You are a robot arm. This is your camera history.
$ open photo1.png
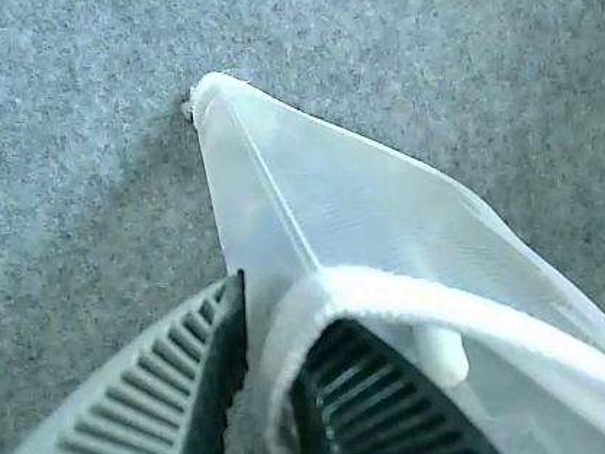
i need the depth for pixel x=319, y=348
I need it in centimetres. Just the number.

10.7

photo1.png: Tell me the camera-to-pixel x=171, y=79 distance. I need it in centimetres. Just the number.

27.1

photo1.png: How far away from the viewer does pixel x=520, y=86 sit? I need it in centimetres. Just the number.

31.6

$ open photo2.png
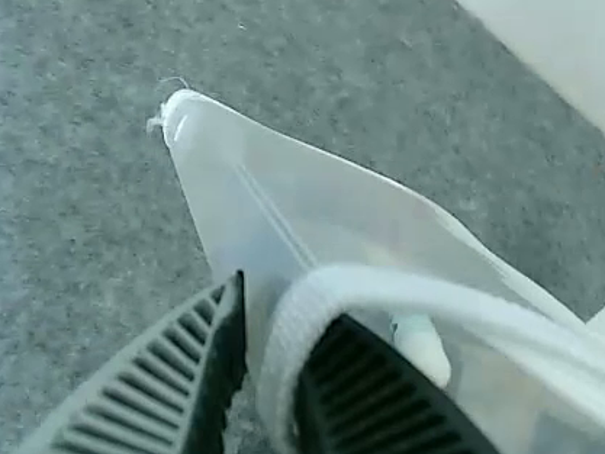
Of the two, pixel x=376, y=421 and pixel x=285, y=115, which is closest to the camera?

pixel x=376, y=421

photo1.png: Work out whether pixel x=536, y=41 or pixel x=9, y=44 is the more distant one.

pixel x=536, y=41

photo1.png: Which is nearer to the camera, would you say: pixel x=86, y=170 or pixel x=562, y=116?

pixel x=86, y=170

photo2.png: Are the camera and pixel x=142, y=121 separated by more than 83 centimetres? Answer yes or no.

No

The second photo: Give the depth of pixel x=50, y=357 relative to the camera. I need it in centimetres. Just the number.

29.5

